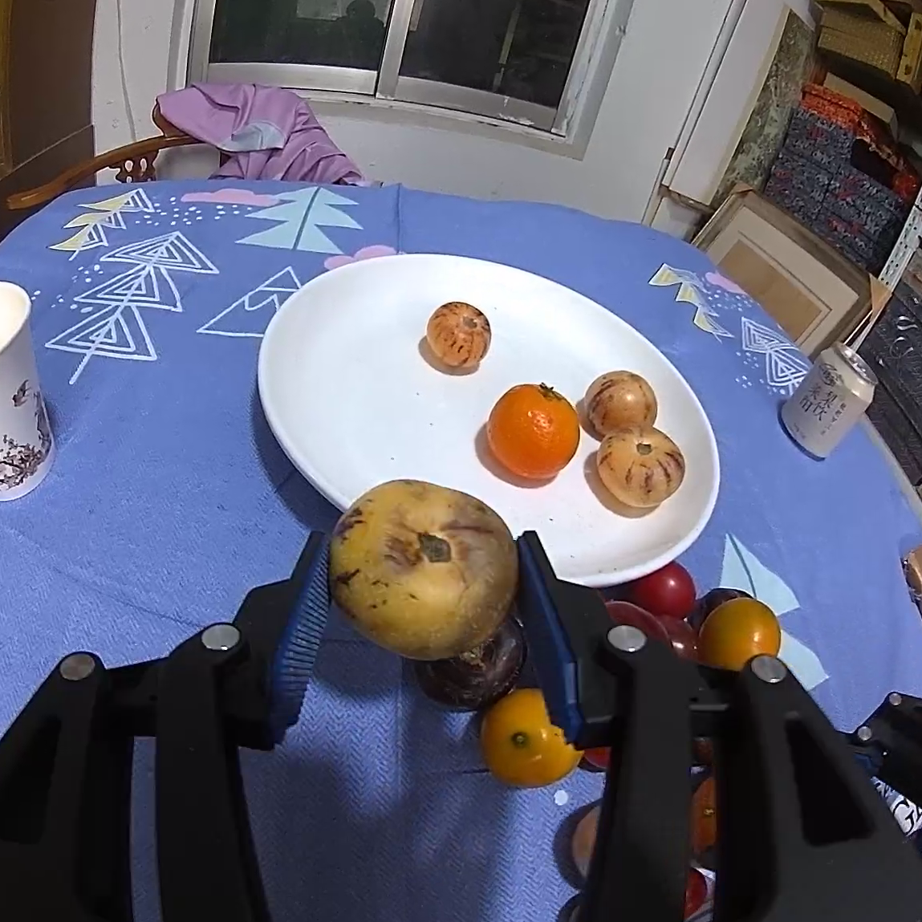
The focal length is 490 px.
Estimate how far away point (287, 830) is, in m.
0.12
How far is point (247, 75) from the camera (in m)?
1.06
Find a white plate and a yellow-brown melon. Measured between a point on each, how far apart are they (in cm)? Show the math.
White plate: pixel (348, 408), depth ≈ 25.2 cm
Yellow-brown melon: pixel (424, 568), depth ≈ 10.1 cm
Offset in the image plane ≈ 5.4 cm
Depth offset = 25.2 - 10.1 = 15.1 cm
Straight-line distance = sqrt(offset in the image plane^2 + depth offset^2) = sqrt(5.4^2 + 15.1^2) = 16.0 cm
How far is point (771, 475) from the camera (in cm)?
30.3
